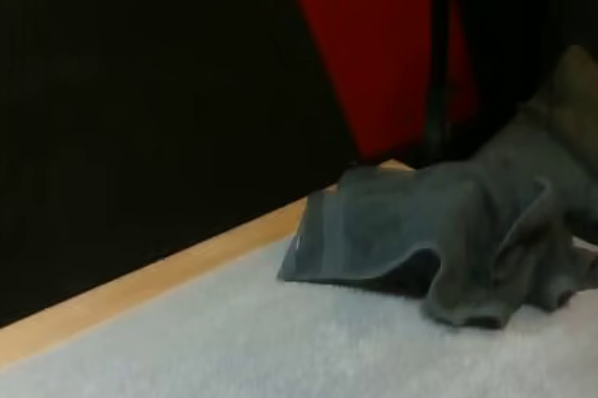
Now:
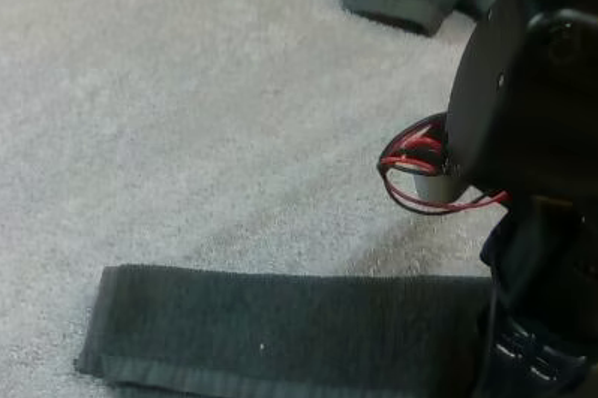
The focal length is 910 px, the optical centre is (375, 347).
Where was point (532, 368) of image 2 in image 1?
moved
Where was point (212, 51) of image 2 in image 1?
[311, 373]
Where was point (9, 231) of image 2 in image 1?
out of view
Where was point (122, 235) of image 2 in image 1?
out of view
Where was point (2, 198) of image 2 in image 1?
out of view
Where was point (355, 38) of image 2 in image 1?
[437, 341]
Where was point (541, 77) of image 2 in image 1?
moved
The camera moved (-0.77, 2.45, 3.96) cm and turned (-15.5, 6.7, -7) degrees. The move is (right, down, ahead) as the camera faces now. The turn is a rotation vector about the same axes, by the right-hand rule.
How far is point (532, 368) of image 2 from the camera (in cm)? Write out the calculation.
In image 1: it moved, so can't triangulate
Depth by eye ≈ 37.4 cm
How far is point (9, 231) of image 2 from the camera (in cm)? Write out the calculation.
In image 1: out of view, so can't triangulate
Depth by eye ≈ 48.3 cm
